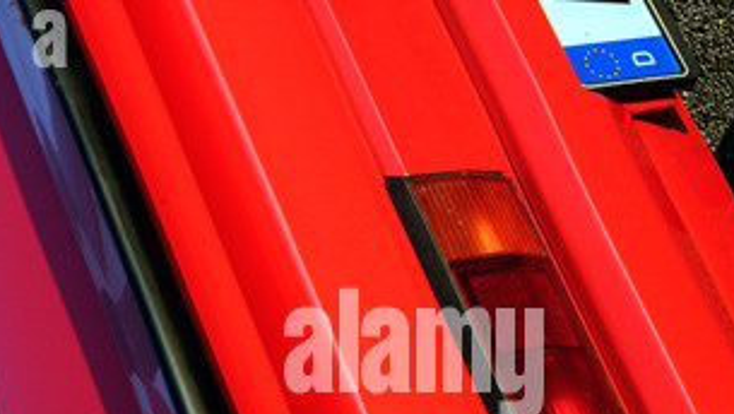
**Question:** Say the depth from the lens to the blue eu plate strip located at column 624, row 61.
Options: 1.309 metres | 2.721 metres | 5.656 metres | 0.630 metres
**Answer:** 1.309 metres

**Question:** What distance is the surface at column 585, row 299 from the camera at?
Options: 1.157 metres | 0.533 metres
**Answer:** 1.157 metres

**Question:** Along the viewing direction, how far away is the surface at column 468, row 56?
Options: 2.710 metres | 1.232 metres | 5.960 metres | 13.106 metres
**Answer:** 1.232 metres

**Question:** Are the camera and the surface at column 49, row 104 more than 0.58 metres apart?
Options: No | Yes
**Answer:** Yes

